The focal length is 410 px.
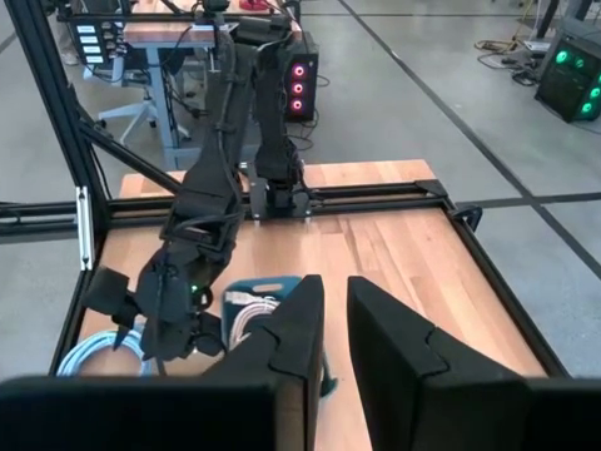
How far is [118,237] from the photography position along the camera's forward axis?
804mm

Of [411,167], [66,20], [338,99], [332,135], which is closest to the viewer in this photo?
[411,167]

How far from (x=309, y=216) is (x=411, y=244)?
220 mm

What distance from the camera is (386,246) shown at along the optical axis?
32.36 inches

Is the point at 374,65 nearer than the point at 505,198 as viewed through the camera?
No

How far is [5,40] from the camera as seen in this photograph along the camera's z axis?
3784 mm

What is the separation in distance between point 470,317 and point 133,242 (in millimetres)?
641

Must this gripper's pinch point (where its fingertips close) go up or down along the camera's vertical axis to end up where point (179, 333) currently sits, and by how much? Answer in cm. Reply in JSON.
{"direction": "down", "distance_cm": 10.6}

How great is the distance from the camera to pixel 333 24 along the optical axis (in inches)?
187.85

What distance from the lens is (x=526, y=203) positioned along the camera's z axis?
7.697 feet

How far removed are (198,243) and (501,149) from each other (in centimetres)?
282.4

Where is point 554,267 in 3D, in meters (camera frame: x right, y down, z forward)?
(1.230, 0.203, 1.963)

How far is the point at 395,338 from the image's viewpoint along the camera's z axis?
0.071 metres

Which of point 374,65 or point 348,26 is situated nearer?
point 374,65

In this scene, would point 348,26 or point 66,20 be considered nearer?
point 66,20

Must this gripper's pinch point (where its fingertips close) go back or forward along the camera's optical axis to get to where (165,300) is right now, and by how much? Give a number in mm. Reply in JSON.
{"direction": "forward", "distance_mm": 334}

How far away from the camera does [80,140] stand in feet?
2.264

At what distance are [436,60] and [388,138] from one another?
1.728 m

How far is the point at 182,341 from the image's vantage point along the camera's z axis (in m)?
0.468

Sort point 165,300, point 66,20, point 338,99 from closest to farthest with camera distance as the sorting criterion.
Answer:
point 165,300
point 66,20
point 338,99

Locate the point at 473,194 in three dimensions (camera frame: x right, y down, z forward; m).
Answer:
(1.019, -0.181, 2.386)

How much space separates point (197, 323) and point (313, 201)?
473mm

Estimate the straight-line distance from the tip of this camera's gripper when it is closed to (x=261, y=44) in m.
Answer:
0.512

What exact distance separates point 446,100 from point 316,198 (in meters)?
2.865

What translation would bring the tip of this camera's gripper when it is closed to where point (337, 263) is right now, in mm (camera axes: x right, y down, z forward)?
(60, 55, 672)

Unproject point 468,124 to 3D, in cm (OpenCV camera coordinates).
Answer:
(126.1, -75.5, 303.2)

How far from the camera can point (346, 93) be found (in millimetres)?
3358
